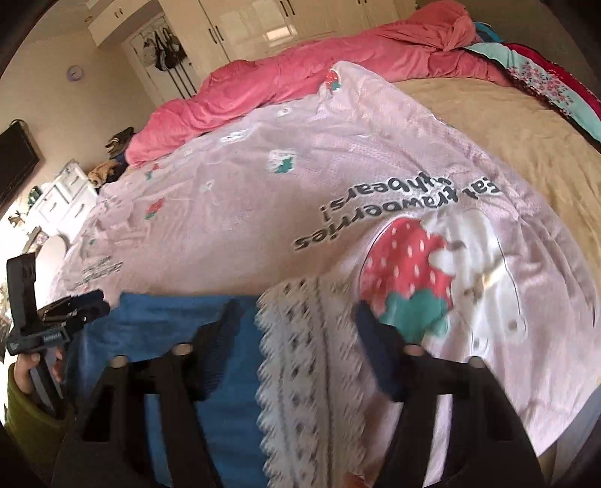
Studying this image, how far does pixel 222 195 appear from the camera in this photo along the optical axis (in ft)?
1.12

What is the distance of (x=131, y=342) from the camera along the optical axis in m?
0.19

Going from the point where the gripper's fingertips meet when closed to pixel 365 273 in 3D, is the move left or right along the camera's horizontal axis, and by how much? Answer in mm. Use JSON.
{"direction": "right", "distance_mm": 50}

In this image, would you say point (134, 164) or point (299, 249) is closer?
point (299, 249)

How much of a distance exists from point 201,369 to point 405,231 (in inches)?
7.05

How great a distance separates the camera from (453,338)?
116 mm

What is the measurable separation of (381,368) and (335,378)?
51mm

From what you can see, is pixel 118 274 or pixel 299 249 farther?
pixel 118 274

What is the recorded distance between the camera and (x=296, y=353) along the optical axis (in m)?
0.14

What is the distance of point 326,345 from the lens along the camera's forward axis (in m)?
0.13

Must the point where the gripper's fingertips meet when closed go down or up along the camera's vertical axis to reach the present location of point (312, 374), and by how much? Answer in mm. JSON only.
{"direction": "down", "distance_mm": 40}

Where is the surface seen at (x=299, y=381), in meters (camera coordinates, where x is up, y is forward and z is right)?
(-0.083, 0.126, 0.000)

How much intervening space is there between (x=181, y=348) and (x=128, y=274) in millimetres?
336

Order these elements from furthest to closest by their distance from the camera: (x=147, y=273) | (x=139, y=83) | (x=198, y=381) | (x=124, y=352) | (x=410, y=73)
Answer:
(x=139, y=83)
(x=410, y=73)
(x=147, y=273)
(x=124, y=352)
(x=198, y=381)

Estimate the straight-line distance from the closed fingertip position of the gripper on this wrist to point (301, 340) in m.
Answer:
0.02

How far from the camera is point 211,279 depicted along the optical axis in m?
0.24

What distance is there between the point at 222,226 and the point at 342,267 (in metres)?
0.18

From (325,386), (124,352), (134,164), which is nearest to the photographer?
(325,386)

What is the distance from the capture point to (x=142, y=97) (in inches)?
83.60

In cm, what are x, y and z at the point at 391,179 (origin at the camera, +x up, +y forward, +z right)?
(7.4, 23.2, 10.3)

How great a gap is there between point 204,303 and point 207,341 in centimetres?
13.1

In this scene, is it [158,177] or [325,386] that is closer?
[325,386]

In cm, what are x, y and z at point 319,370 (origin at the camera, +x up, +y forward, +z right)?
(-7.3, 12.3, 1.2)

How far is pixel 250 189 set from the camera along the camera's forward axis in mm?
324

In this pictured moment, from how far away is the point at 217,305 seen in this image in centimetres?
19.4

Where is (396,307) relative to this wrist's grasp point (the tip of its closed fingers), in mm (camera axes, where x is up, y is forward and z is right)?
(-4, 13, 65)

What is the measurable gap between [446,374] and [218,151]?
559 mm
